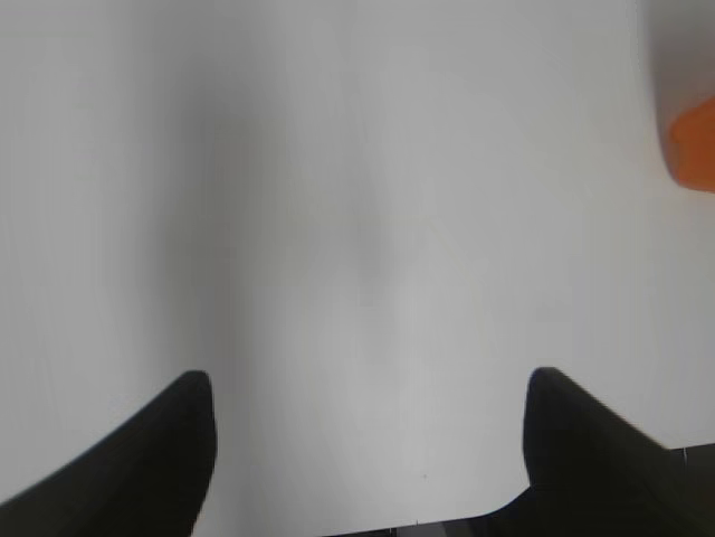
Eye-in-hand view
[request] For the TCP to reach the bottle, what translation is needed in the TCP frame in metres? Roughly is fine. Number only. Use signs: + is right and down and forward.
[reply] +0.18, -0.02, +0.20
